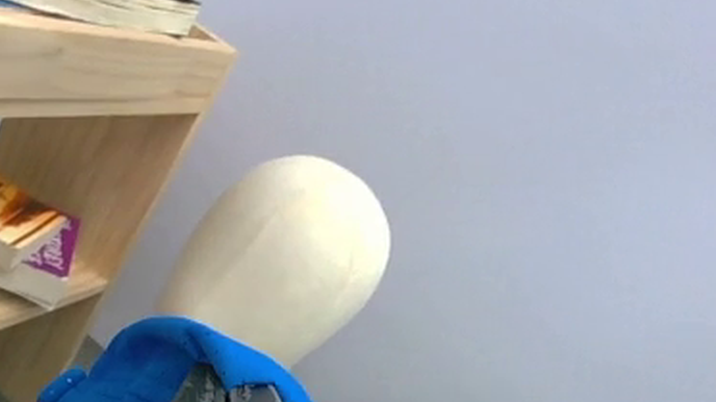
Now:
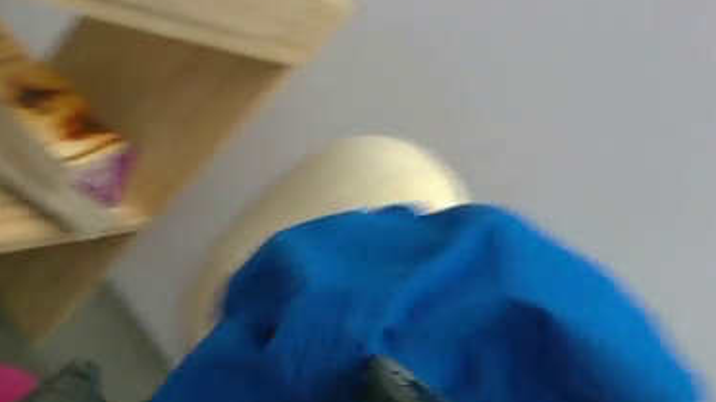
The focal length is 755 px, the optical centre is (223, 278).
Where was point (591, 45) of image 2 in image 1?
[471, 27]
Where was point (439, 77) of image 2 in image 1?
[347, 88]
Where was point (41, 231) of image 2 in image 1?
[6, 312]
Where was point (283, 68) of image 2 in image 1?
[193, 116]
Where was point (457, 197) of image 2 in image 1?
[365, 193]
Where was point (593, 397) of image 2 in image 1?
moved
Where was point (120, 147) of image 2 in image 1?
[59, 221]
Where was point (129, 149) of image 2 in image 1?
[68, 221]
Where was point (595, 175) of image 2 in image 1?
[506, 143]
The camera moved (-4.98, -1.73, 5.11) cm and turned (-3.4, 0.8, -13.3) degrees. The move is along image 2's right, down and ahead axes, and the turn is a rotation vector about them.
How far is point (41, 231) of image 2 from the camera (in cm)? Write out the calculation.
In image 1: (6, 312)
Lens distortion: small
Corrected for the turn = (6, 312) rotated by (3.4, -0.8, 13.3) degrees = (-2, 215)
Parallax in x = -2 - 41 = -43 px
Pixels from centre = -2 - 223 = -225 px
Depth = (focal length * move right - pixels from centre * move ahead) / parallax = (755 * (-4.98) - (-225) * 5.11) / (-43) = (-3759.9 - (-1149.75)) / (-43) = -2610.15 / (-43) = 60.7 cm
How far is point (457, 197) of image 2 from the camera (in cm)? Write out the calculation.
In image 1: (365, 193)
Lens distortion: small
Corrected for the turn = (365, 193) rotated by (3.4, -0.8, 13.3) degrees = (376, 182)
Parallax in x = 376 - 457 = -81 px
Pixels from centre = 376 - 223 = 153 px
Depth = (focal length * move right - pixels from centre * move ahead) / parallax = (755 * (-4.98) - 153 * 5.11) / (-81) = (-3759.9 - 781.83) / (-81) = -4541.73 / (-81) = 56.1 cm
